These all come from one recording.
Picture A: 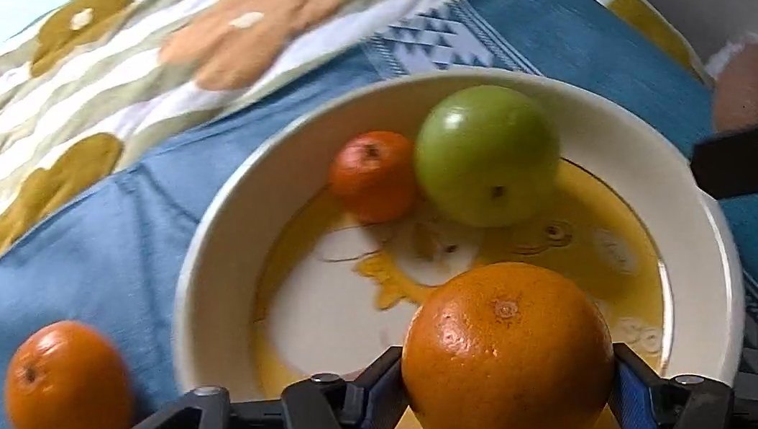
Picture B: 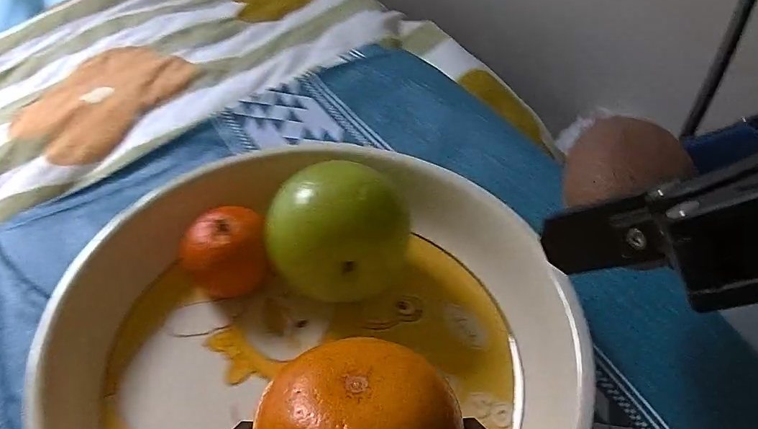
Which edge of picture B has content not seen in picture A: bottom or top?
top
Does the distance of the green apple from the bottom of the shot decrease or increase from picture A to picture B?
decrease
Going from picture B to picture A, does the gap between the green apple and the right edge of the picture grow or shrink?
shrink
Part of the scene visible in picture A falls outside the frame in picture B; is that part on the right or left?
left
